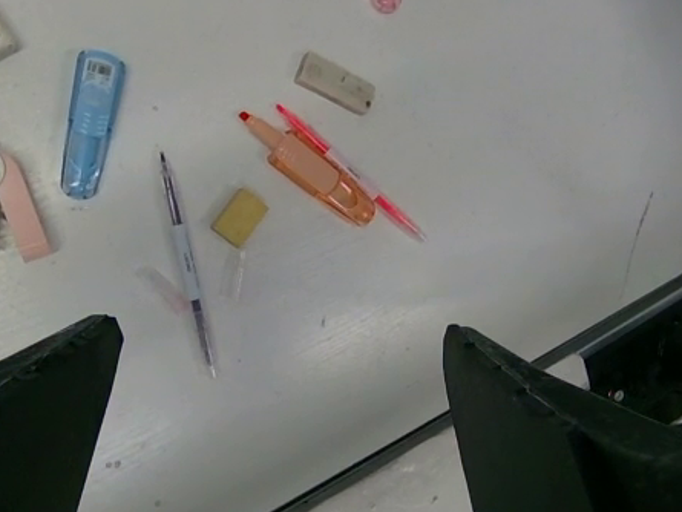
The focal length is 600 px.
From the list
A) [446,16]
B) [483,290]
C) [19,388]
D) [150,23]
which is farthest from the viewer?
[483,290]

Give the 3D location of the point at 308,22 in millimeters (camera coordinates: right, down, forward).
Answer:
(-22, -155, 401)

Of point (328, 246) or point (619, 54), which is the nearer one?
point (328, 246)

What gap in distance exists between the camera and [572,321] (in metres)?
0.521

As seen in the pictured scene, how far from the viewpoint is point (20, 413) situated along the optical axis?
9.7 centimetres

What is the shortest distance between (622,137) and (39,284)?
47.3cm

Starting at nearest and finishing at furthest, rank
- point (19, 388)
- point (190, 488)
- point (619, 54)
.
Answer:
point (19, 388)
point (190, 488)
point (619, 54)

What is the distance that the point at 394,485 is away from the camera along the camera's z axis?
44.9 centimetres

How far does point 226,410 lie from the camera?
395mm

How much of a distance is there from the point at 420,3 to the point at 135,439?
35.6 cm

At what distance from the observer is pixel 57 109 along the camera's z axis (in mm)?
339

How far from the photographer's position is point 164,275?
14.64 inches

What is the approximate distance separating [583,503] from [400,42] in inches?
15.74

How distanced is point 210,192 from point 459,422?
27.9 cm

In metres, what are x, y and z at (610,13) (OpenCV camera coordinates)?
(0.223, -0.202, 0.515)

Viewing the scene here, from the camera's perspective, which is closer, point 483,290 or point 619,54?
point 483,290

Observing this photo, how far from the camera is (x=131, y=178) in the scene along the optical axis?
359 millimetres

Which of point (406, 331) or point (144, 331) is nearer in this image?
point (144, 331)

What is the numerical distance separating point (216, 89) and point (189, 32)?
1.48 inches

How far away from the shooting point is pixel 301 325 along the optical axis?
0.414 meters

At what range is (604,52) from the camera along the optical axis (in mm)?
515

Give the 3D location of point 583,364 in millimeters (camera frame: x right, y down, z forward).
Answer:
(203, 91, 516)

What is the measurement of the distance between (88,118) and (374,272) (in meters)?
0.216
